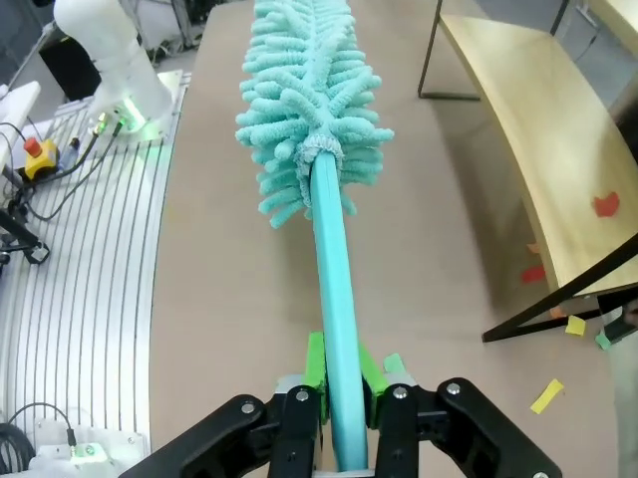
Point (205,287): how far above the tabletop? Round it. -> 0 inches
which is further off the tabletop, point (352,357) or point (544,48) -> Point (352,357)
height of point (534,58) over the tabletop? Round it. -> 6 inches
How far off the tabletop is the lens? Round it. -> 16 inches
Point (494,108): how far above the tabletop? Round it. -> 6 inches
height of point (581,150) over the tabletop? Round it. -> 6 inches
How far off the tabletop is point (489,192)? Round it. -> 0 inches
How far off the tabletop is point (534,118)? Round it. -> 6 inches
